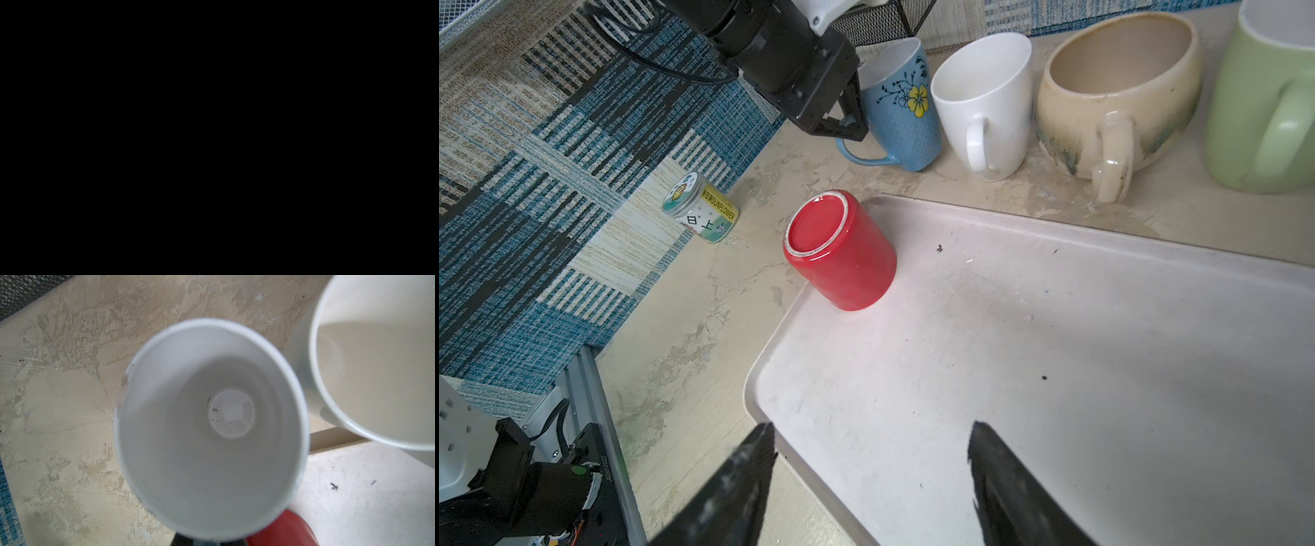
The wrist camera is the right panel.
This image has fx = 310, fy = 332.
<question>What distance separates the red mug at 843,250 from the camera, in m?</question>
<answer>Close to 0.269 m.</answer>
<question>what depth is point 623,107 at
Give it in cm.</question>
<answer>54.4 cm from the camera.</answer>
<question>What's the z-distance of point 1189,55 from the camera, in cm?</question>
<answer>Point 1189,55 sits about 18.8 cm away.</answer>
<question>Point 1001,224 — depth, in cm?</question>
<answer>About 29.0 cm from the camera.</answer>
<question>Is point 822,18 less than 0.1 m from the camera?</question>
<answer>No.</answer>
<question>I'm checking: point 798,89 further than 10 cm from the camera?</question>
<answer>Yes.</answer>
